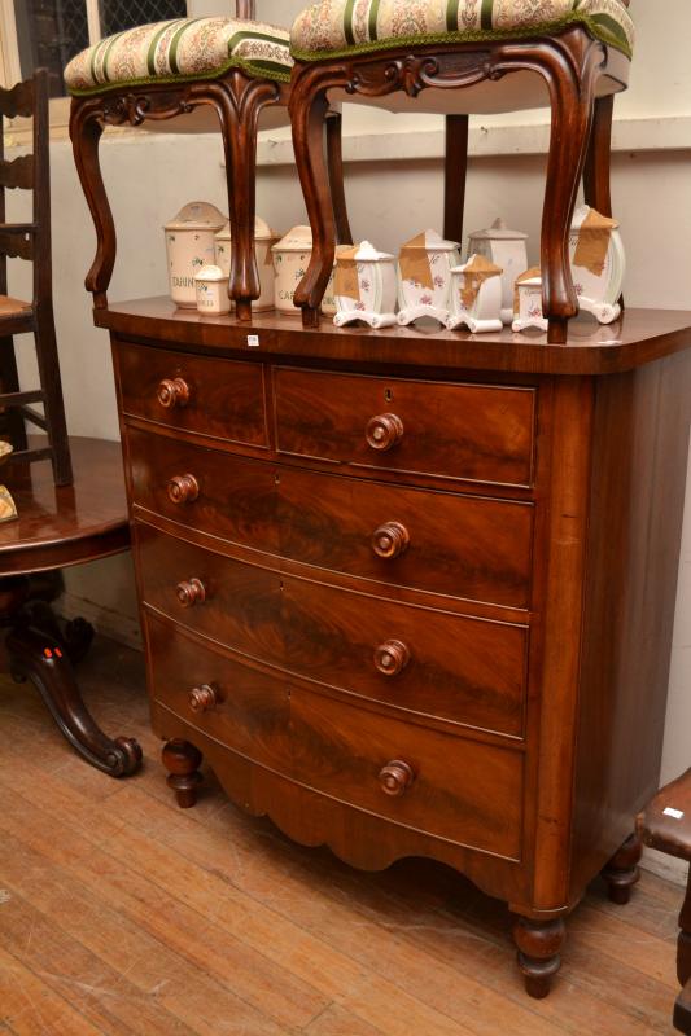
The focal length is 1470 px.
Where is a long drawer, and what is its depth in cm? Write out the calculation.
Position in the image: (345, 522)
Edge pixels: (131, 472), (528, 565)
Apparent span = √((528 - 131)² + (565 - 472)²) = 408 px
Real span ≈ 73.6 cm
Distance from the camera = focal length · real span / apparent span = 1470 · 73.6 / 408 = 265.2 cm
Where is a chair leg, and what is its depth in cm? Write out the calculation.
Position in the image: (564, 192)
Edge pixels: (554, 342), (572, 73)
Apparent span = √((572 - 554)² + (342 - 73)²) = 270 px
Real span ≈ 42.9 cm
Distance from the camera = focal length · real span / apparent span = 1470 · 42.9 / 270 = 233.6 cm
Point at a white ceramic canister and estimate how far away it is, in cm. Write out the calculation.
Position in the image: (191, 247)
Edge pixels: (178, 304), (201, 202)
Apparent span = √((201 - 178)² + (304 - 202)²) = 105 px
Real span ≈ 21.7 cm
Distance from the camera = focal length · real span / apparent span = 1470 · 21.7 / 105 = 303.8 cm
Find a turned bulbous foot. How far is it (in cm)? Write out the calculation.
Position in the image: (538, 953)
Edge pixels: (538, 999), (539, 921)
Apparent span = √((539 - 538)² + (999 - 921)²) = 78 px
Real span ≈ 14.4 cm
Distance from the camera = focal length · real span / apparent span = 1470 · 14.4 / 78 = 271.4 cm
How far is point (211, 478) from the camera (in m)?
2.893
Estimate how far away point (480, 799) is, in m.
2.655
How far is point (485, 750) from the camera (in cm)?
262.6
